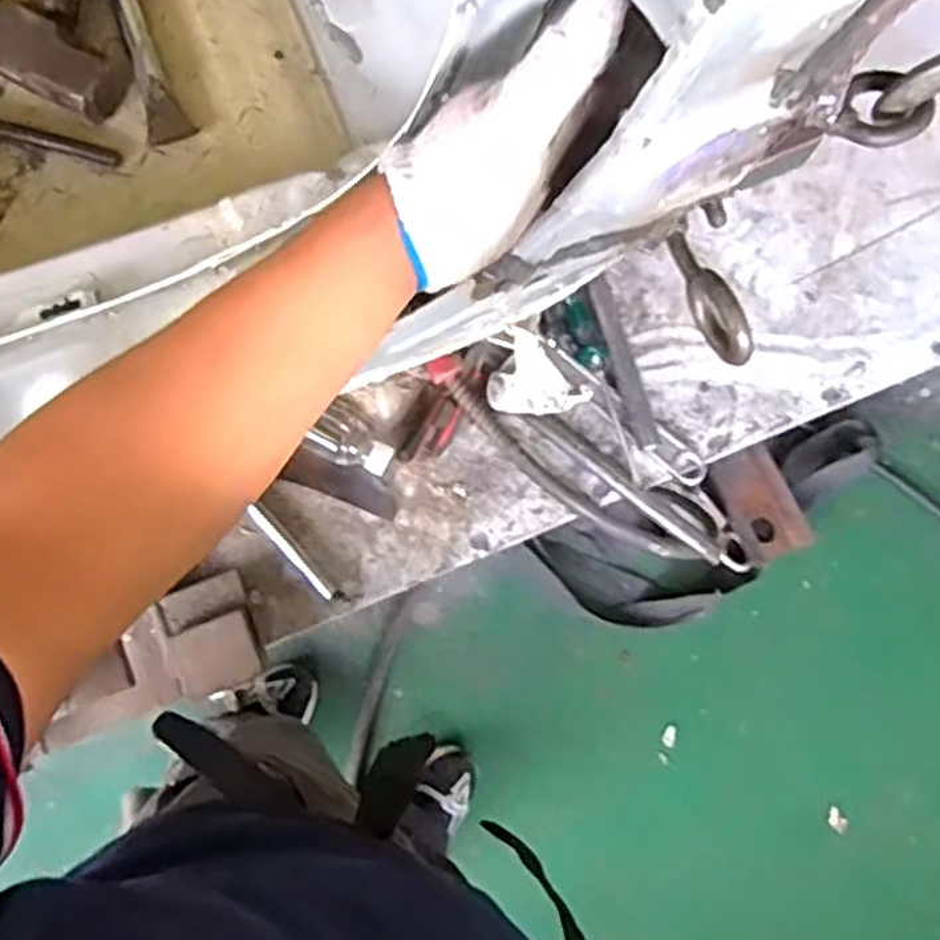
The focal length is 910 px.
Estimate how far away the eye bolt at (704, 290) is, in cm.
61.3
